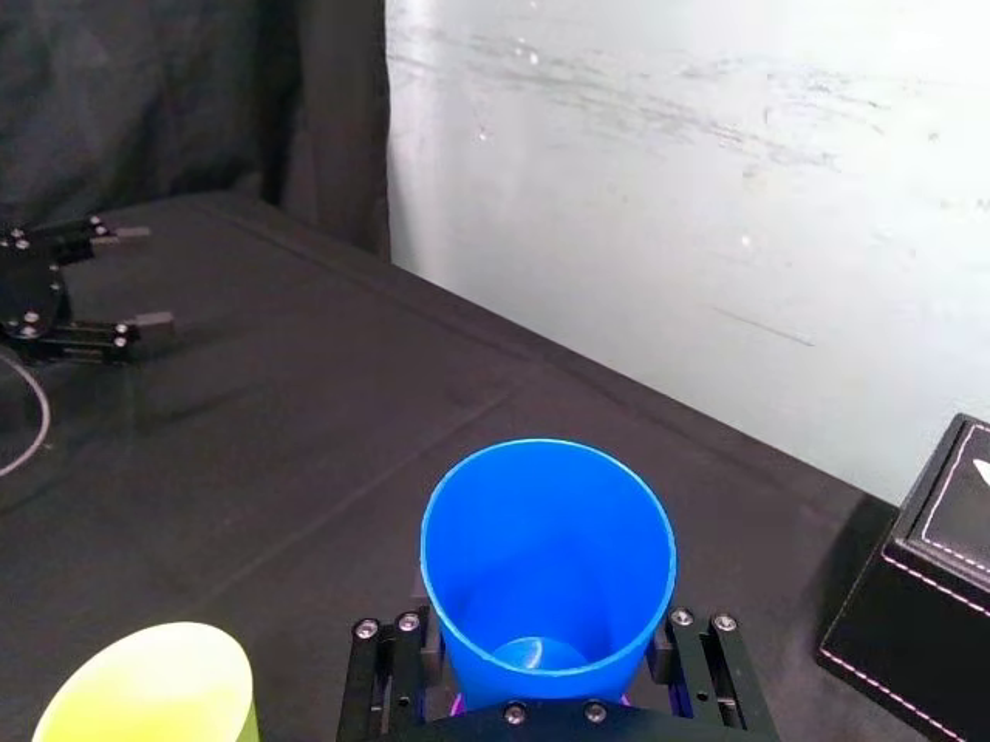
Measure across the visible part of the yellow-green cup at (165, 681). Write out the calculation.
Physical size ≈ 6.1 cm
Endpoints: (67, 681), (252, 681)
Size in the image = 252 - 67 = 185 px
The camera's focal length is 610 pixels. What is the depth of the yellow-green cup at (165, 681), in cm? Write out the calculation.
Depth = focal length * physical size / size in the image = 610 * 6.1 / 185 = 20.1 cm
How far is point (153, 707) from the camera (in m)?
0.231
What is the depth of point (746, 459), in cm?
43.1
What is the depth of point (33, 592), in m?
0.321
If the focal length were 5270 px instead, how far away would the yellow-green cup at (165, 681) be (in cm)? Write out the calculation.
Depth = focal length * physical size / size in the image = 5270 * 6.1 / 185 = 173.8 cm
